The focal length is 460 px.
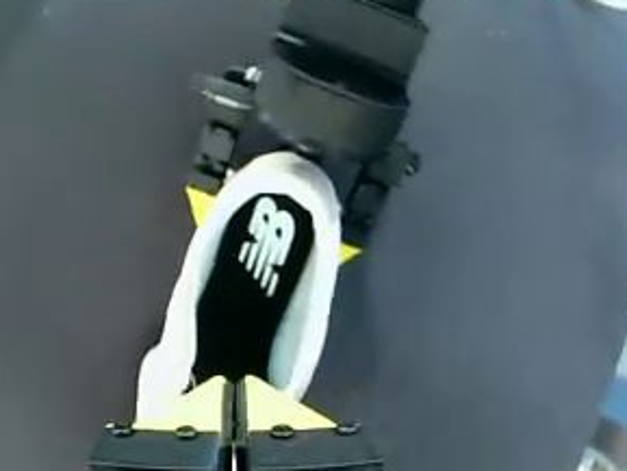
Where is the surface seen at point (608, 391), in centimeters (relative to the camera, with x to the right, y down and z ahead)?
(31.9, 16.7, 39.4)

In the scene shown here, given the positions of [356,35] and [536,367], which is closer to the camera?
[356,35]

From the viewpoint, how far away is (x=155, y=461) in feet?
0.247

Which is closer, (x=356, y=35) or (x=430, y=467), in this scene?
(x=356, y=35)

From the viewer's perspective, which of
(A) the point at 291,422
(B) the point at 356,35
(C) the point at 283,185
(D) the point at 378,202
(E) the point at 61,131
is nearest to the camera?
(A) the point at 291,422

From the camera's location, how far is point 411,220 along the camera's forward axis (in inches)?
14.15

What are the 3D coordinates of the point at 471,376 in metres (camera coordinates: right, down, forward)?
(0.139, 0.121, 0.367)

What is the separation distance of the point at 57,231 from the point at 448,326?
322mm

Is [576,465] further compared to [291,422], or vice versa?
[576,465]

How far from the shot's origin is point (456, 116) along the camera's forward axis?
36.8cm

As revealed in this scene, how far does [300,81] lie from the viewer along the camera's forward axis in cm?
17.4

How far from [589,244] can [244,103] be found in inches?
13.71

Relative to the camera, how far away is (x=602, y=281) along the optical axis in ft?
1.284

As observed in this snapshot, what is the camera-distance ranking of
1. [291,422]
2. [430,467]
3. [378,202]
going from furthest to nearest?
[430,467]
[378,202]
[291,422]

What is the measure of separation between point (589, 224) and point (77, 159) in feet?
1.512

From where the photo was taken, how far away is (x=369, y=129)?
18.1cm

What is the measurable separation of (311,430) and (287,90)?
0.436ft

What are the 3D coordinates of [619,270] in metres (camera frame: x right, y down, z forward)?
(0.318, 0.040, 0.396)

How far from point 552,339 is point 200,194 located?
13.22 inches

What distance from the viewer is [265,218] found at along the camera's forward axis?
29.9cm

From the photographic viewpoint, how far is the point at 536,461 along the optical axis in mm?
379

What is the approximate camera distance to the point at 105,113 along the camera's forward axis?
1.061 feet

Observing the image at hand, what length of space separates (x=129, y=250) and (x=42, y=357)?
0.117m
